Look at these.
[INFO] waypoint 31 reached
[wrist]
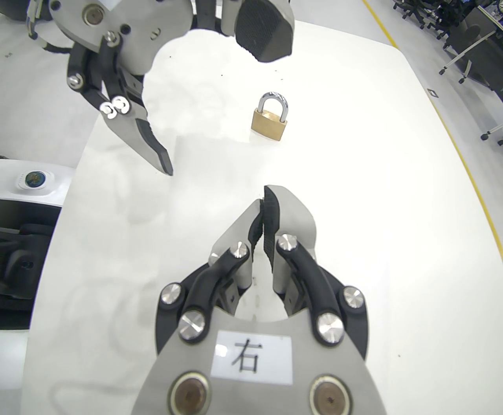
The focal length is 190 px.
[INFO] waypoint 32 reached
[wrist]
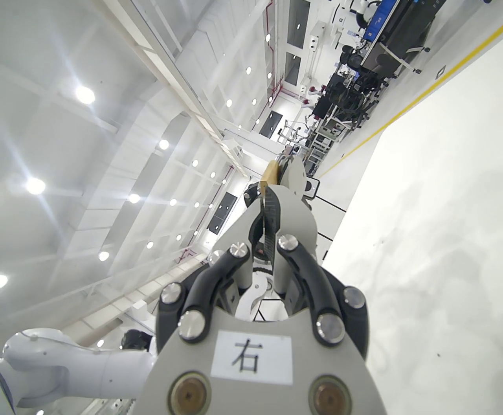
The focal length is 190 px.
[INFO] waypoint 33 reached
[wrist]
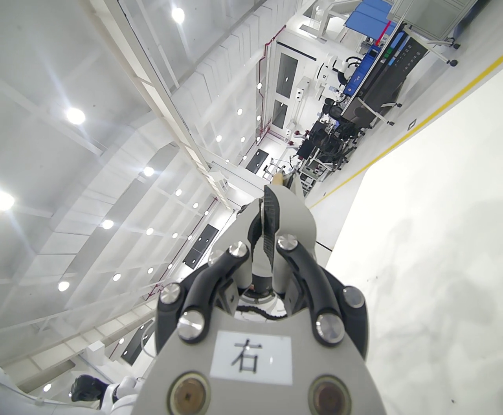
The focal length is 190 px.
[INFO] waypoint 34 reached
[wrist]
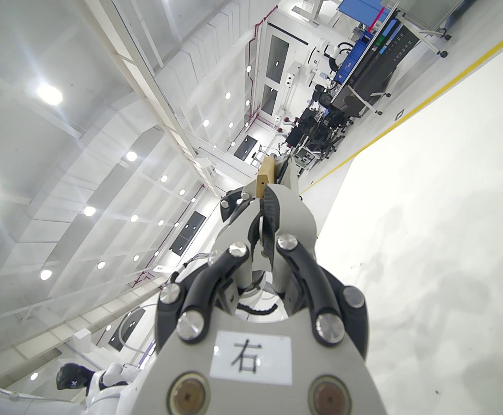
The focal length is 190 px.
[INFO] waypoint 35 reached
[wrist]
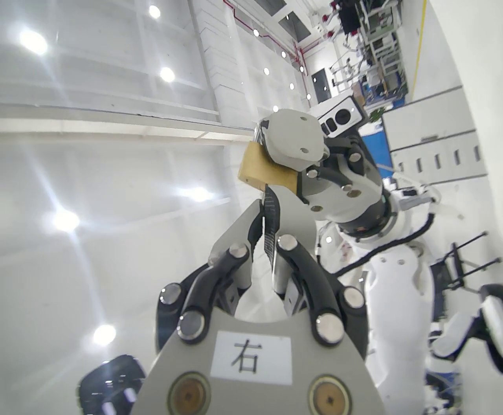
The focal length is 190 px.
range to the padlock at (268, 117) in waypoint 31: 9.4 inches
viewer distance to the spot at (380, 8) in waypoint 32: 79.3 inches
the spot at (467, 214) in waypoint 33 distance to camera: 8.4 inches
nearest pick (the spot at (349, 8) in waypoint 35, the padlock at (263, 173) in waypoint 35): The padlock at (263, 173) in waypoint 35
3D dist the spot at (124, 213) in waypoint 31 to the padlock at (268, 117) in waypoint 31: 7.9 inches
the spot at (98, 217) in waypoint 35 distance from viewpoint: 113.8 inches
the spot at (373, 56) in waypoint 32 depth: 127.0 inches
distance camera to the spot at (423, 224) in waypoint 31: 9.9 inches
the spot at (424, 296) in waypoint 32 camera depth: 8.1 inches
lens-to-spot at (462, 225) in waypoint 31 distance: 10.3 inches
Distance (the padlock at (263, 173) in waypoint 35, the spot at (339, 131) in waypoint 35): 5.7 inches
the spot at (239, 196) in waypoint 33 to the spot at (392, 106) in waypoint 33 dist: 196.2 inches
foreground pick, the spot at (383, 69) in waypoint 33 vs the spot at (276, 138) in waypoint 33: The spot at (383, 69) in waypoint 33
